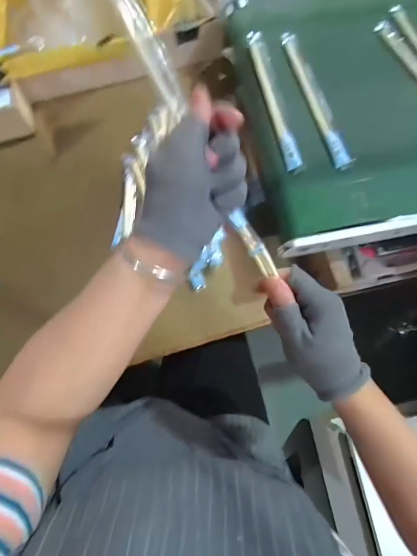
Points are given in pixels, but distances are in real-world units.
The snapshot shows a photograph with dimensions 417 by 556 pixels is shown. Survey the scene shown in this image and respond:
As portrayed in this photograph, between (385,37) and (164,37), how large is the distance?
34.7cm

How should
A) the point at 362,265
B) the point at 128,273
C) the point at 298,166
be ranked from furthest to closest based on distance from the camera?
the point at 362,265, the point at 298,166, the point at 128,273

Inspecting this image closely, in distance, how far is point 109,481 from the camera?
0.970 ft

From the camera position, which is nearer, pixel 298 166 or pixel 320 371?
pixel 320 371

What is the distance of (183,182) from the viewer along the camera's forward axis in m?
0.227

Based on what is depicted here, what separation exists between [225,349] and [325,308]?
287mm

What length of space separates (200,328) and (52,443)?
0.285 metres

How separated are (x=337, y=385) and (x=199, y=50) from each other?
0.580m

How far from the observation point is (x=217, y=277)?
20.10 inches

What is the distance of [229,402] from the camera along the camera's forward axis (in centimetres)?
52.9

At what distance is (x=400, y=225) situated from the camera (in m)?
0.427

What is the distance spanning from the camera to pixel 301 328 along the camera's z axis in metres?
0.281

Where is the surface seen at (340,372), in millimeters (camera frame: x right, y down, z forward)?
(115, 82, 280)

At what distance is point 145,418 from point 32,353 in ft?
0.863

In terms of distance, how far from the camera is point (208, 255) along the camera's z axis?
1.648 feet

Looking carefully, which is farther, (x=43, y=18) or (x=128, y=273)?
(x=43, y=18)

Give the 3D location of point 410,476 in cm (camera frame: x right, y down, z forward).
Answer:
(17.2, 16.9, 27.4)

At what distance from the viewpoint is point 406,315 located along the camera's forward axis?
99.5 cm

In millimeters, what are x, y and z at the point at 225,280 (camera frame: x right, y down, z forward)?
(26, 3, 512)

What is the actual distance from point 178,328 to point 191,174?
31.9 cm

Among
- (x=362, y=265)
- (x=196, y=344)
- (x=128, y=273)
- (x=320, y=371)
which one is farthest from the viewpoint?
(x=362, y=265)

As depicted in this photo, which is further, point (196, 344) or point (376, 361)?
point (376, 361)

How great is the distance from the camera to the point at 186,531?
0.264m
